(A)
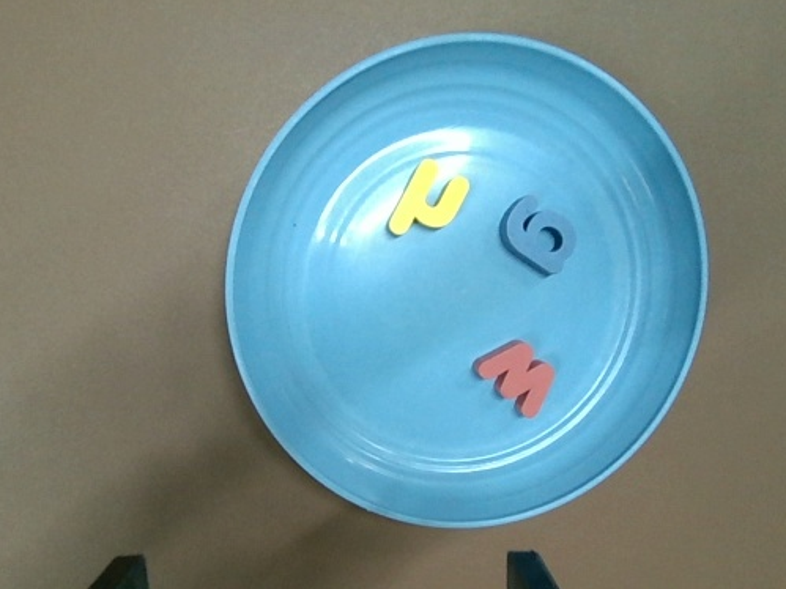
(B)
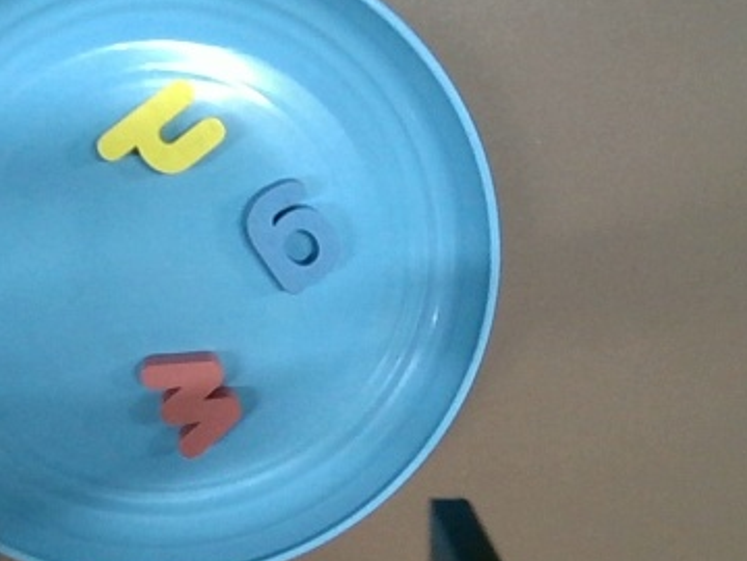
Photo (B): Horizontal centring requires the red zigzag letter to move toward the right.
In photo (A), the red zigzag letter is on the right.
